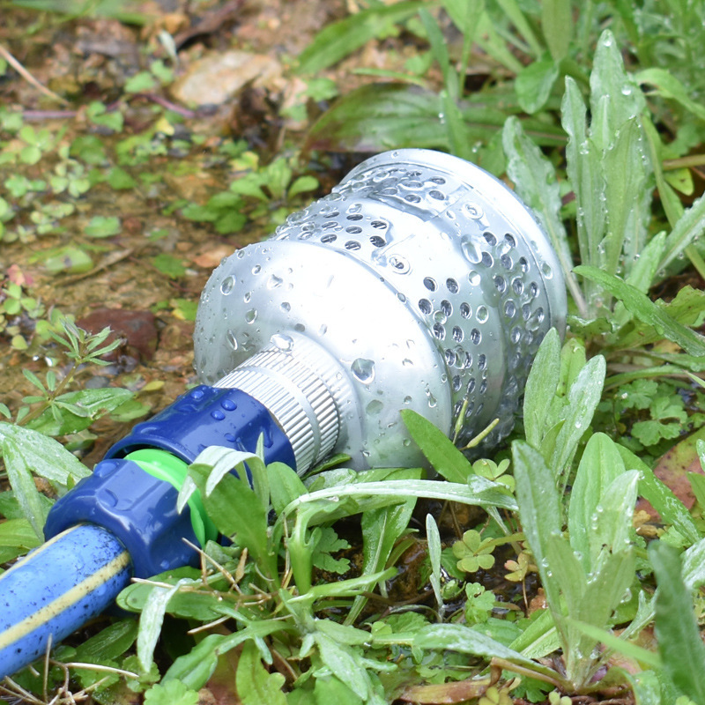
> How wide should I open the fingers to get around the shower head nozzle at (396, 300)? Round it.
Roughly 7 cm
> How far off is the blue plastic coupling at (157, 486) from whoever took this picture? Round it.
Roughly 26 cm
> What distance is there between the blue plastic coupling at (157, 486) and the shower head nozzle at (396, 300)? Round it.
Roughly 6 cm
